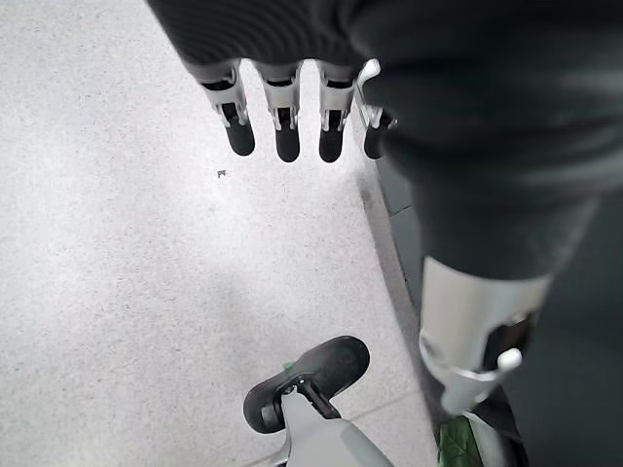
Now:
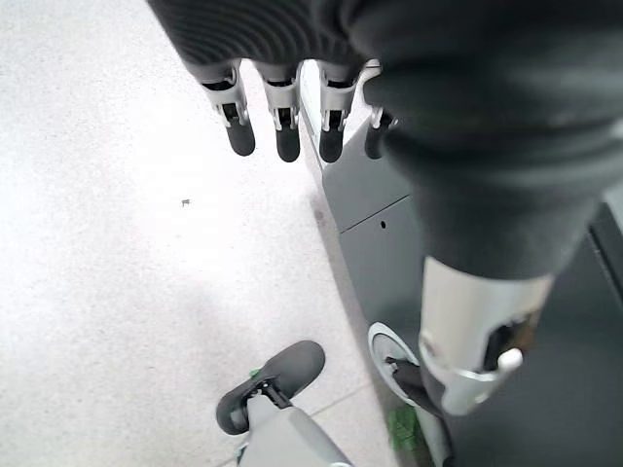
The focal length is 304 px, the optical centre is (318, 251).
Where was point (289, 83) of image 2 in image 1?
on the gripper
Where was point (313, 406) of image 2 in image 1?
[353, 409]
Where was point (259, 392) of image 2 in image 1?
[295, 389]
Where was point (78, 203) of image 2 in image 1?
[110, 168]
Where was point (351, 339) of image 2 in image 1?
[399, 337]
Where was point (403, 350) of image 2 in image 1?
hidden
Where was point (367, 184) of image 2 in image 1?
hidden
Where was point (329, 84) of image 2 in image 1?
on the gripper
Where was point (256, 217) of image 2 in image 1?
[297, 193]
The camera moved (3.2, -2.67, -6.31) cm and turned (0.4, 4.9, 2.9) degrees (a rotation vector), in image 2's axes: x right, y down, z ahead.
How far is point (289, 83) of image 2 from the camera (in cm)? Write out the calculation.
Same point in image 1: it moves with the camera, so can't triangulate
Estimated depth ≈ 13.8 cm
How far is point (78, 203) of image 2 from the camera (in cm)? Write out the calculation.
Same point in image 1: (110, 168)
Lens distortion: small
With the camera's turn undone = (110, 168) rotated by (-0.4, -4.9, -2.9) degrees = (66, 177)
Parallax in y = 177 - 203 = -26 px
Pixels from centre = 177 - 251 = -74 px
Depth = (focal length · move down - pixels from centre · move ahead) / parallax = (304 · (-2.67) - (-74) · (-6.31)) / (-26) = (-811.68 - 466.94) / (-26) = -1278.62 / (-26) = 49.2 cm
